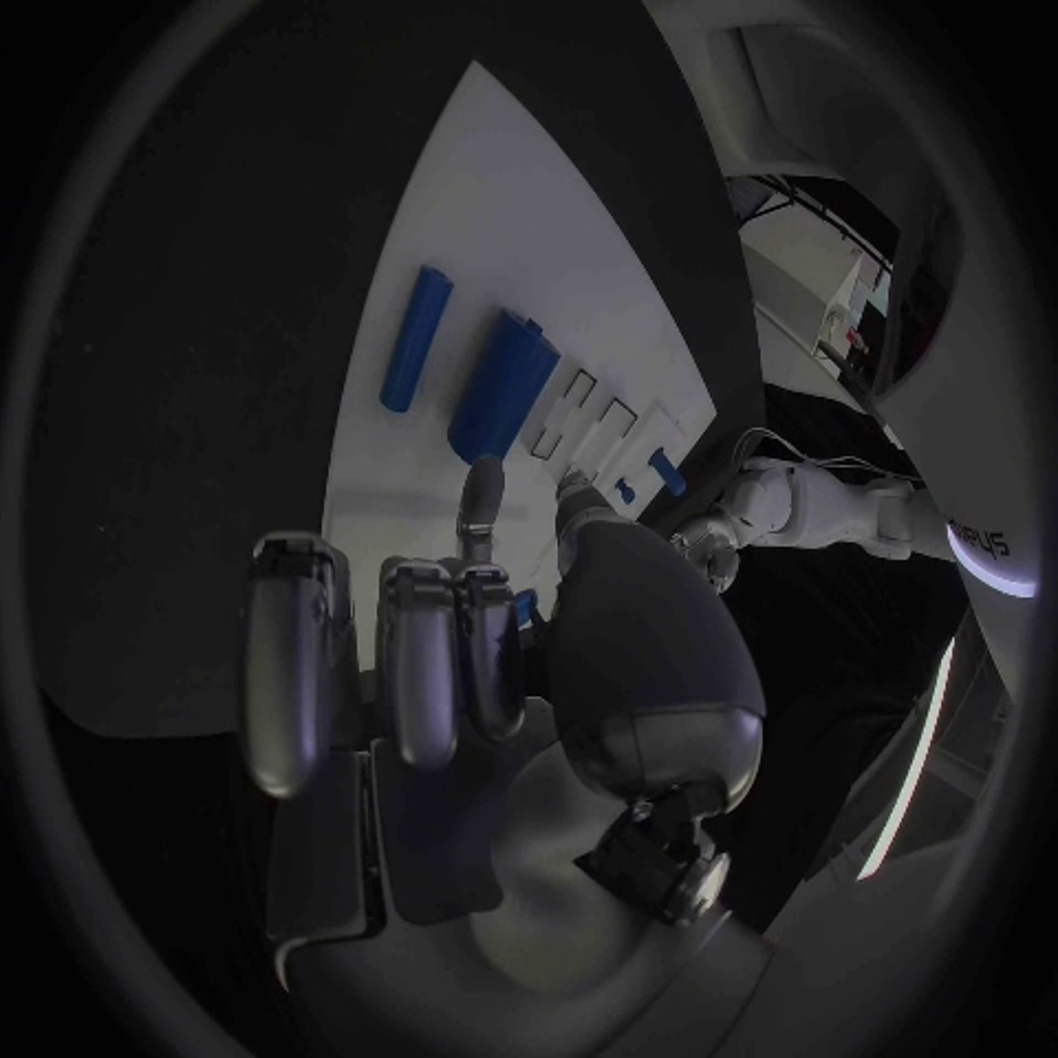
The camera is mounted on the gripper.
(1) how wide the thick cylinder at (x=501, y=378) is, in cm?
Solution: ~3.1 cm
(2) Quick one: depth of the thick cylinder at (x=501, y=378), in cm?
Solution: ~12.5 cm
